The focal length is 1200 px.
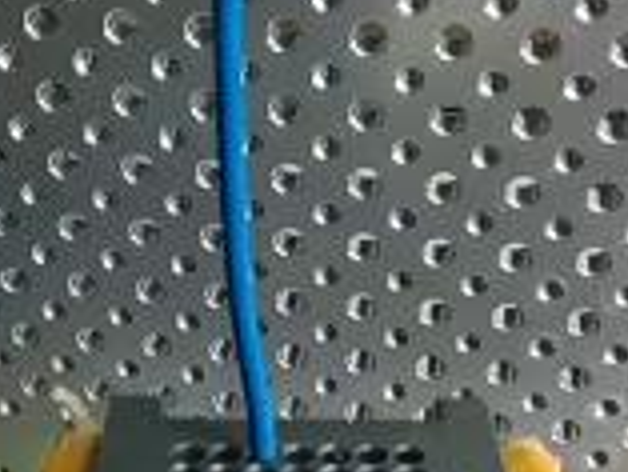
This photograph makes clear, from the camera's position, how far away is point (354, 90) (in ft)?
0.973

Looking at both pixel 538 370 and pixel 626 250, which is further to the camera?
pixel 538 370

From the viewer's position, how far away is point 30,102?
310mm

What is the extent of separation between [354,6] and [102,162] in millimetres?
81

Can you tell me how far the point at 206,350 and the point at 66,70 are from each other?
3.68 inches

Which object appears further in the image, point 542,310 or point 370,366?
point 370,366

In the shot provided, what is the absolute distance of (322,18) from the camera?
0.287 m

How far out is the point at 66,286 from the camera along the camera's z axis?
0.343 metres

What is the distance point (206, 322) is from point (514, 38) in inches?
4.74

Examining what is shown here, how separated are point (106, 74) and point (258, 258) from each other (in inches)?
2.54

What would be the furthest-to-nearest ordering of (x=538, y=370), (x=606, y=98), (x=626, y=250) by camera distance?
(x=538, y=370) > (x=626, y=250) > (x=606, y=98)

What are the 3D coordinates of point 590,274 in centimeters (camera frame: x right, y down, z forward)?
(7.3, 1.0, 31.9)

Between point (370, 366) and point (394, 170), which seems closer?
point (394, 170)

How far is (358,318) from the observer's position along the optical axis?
33.6cm

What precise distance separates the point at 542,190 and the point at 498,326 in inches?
1.79

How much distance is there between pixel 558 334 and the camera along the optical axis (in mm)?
330

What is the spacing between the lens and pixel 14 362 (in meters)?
0.362

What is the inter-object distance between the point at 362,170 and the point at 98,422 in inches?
4.98

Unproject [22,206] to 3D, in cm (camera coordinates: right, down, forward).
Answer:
(-8.0, -0.8, 32.8)

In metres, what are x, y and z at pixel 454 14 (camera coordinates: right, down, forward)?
(0.032, -0.051, 0.283)

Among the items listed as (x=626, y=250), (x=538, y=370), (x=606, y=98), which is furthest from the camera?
(x=538, y=370)

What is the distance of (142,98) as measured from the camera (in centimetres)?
31.0

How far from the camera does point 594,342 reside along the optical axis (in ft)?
1.085
